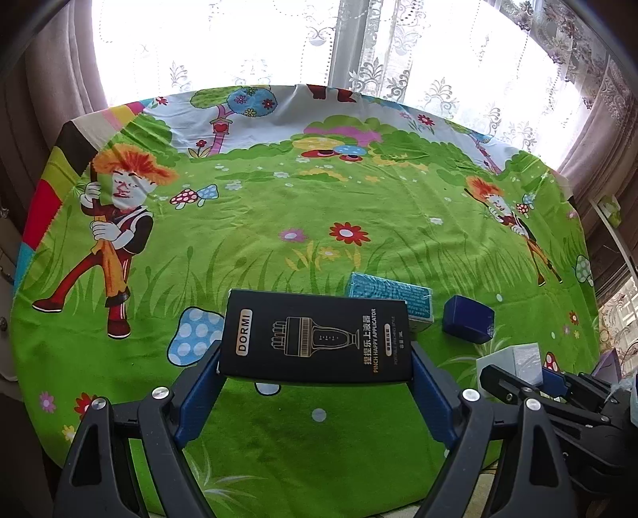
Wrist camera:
camera-to-black DORMI box seen at (315, 335) distance: 0.10 m
measured depth of the white box seen at (514, 359): 0.12 m
the spot at (343, 424) depth value: 0.15 m
Distance (the white box seen at (514, 359), the black DORMI box seen at (315, 335)): 0.14 m
